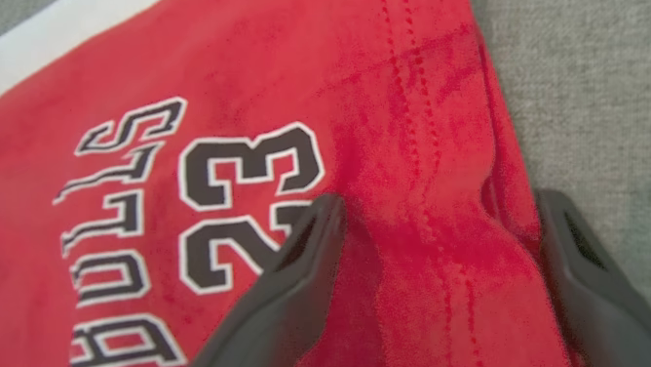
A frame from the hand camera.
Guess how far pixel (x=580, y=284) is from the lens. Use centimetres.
The z-distance from the camera to pixel (x=580, y=284) is 6.9 centimetres.

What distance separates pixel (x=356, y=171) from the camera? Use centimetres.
In this image, the depth of pixel (x=356, y=171) is roughly 10.0 centimetres.

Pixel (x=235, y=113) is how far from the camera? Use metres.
Pixel (x=235, y=113) sits 0.112 metres from the camera.

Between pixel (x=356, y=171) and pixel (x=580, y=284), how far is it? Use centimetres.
Between pixel (x=580, y=284) and pixel (x=356, y=171), the distance is 4.9 centimetres.

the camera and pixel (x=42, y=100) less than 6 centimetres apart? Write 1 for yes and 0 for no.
0

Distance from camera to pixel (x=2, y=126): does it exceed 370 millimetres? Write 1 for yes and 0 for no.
0

